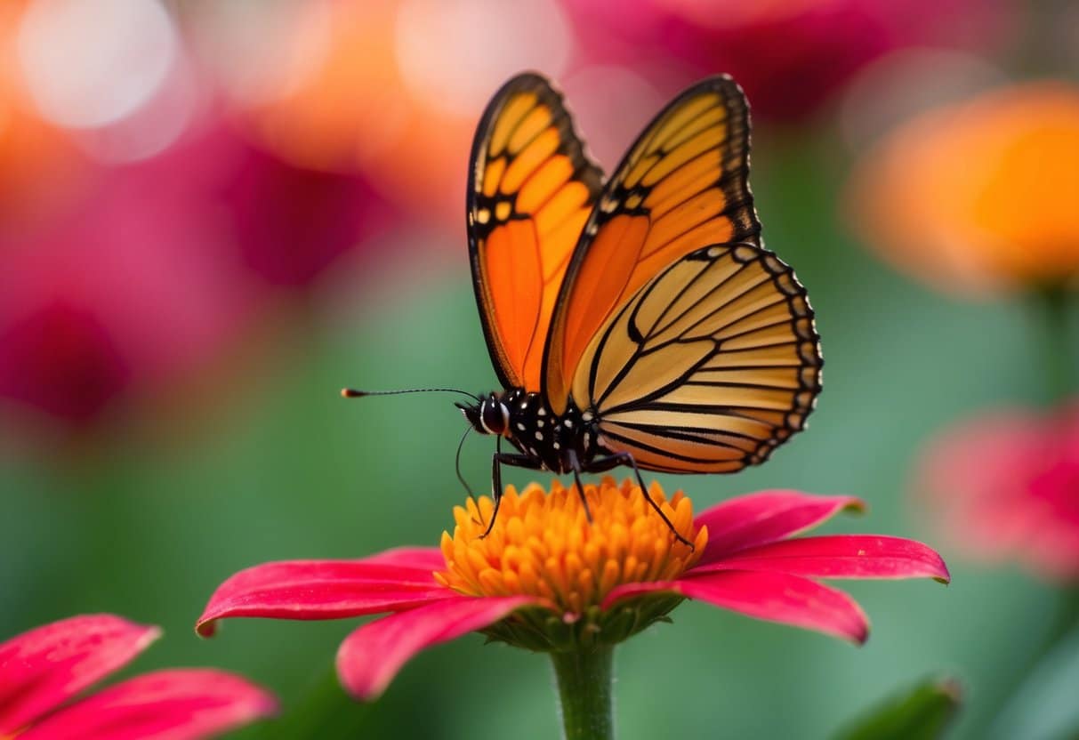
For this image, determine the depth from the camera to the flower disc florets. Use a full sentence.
In camera coordinates, the flower disc florets have a depth of 178 mm.
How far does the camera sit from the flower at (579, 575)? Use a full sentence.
The distance between the lens and the flower at (579, 575) is 178 mm.
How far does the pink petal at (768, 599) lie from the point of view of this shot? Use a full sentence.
The camera is separated from the pink petal at (768, 599) by 162 mm.
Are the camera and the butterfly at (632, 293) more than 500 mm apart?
nope
